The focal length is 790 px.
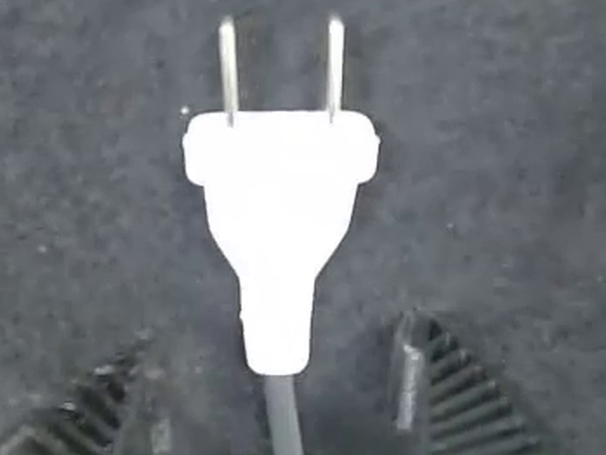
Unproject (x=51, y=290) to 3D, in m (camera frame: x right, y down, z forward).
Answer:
(-0.038, 0.010, 0.116)

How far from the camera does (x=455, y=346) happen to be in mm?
120

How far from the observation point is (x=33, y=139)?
0.352 feet

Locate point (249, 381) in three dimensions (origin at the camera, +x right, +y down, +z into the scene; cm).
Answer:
(-0.9, 2.5, 12.6)

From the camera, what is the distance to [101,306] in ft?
0.388

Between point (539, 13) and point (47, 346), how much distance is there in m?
0.086

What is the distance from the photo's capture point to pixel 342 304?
122mm

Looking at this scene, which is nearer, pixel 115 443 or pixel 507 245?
pixel 115 443

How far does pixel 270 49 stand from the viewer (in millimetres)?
105

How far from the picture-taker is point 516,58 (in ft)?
0.357

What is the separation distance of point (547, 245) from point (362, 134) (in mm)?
36

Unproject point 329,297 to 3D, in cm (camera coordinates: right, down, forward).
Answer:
(0.4, 1.1, 12.1)

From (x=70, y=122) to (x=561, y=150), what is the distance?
69mm

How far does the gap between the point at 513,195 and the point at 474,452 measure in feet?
0.126

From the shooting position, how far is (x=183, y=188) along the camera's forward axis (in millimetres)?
112

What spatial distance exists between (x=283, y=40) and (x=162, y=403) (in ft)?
0.198

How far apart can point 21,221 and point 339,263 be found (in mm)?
47

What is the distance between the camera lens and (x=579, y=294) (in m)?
0.125

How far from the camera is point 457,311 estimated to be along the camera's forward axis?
0.124m
